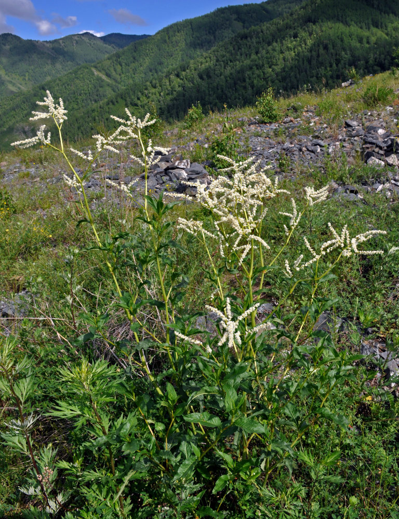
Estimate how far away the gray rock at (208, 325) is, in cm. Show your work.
Opposite edges: (211, 312), (211, 336)
True span ~ 25.6 cm
Apparent span = 336 - 312 = 24 px
Focal length ~ 290 px
Distance from the camera = focal length * true span / apparent span = 290 * 25.6 / 24 = 309.3 cm
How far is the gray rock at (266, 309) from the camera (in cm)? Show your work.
Opposite edges: (257, 308), (273, 308)
True span ~ 20.4 cm
Apparent span = 273 - 257 = 16 px
Distance from the camera = focal length * true span / apparent span = 290 * 20.4 / 16 = 369.8 cm
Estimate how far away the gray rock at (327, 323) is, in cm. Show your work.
Opposite edges: (318, 318), (339, 329)
True span ~ 25.7 cm
Apparent span = sqrt((339 - 318)**2 + (329 - 318)**2) = 24 px
Distance from the camera = focal length * true span / apparent span = 290 * 25.7 / 24 = 310.5 cm
